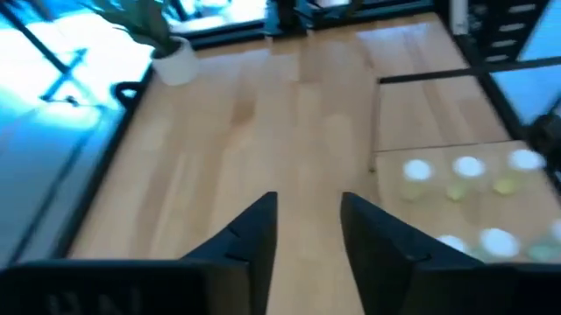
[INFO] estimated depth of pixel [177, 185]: 50.9 cm.
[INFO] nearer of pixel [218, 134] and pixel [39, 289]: Pixel [39, 289].
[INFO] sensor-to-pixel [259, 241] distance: 6.9 cm.
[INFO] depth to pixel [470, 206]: 34.3 cm.
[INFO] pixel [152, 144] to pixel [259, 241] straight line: 58.5 cm.
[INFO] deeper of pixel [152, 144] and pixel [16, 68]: Pixel [16, 68].
